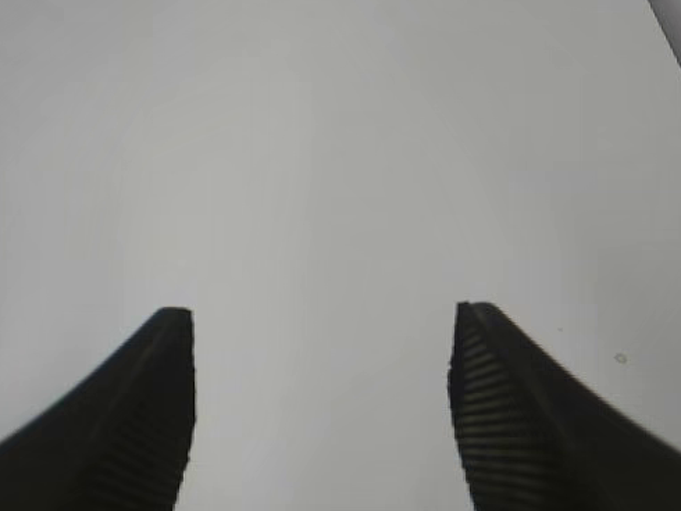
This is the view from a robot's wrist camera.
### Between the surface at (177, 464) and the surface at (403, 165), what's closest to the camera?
The surface at (177, 464)

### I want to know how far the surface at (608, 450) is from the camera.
Approx. 77 millimeters

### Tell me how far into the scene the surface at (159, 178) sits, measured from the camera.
Approx. 381 millimeters

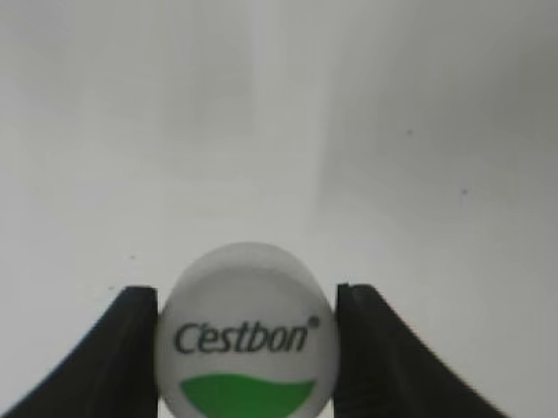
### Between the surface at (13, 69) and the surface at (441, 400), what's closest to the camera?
The surface at (441, 400)

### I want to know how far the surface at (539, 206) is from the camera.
Approx. 172 millimeters

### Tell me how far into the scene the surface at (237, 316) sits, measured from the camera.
Approx. 106 millimeters

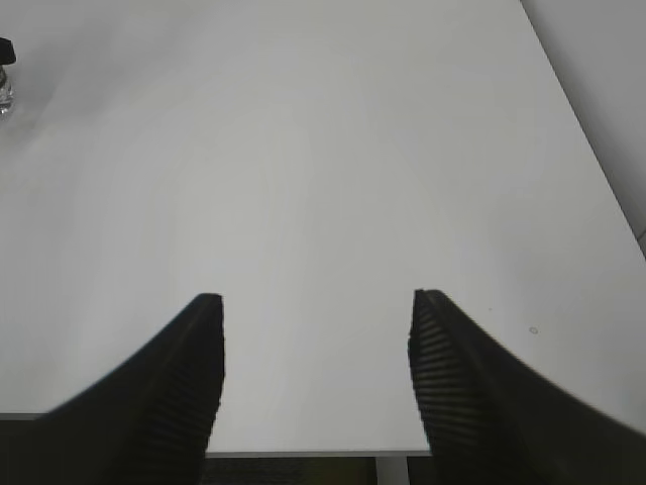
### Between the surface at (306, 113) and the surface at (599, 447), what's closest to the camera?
The surface at (599, 447)

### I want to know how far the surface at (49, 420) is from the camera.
Approx. 70 millimeters

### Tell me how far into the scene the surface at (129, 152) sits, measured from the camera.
Approx. 446 millimeters

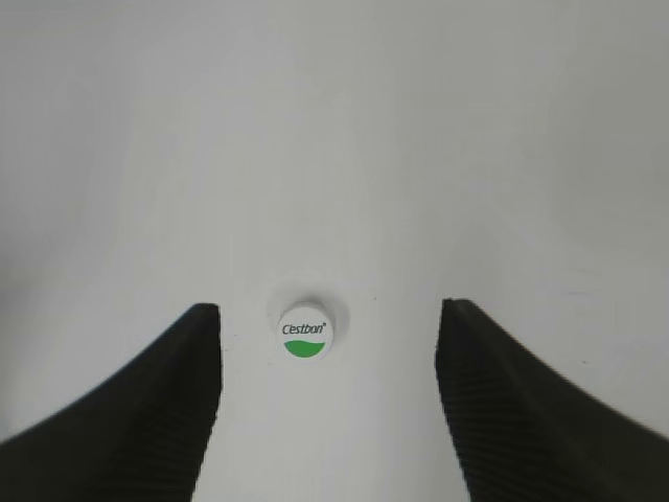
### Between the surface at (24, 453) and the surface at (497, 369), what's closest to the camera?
The surface at (24, 453)

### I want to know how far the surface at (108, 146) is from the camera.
Approx. 287 millimeters

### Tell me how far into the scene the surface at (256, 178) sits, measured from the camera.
Approx. 290 millimeters

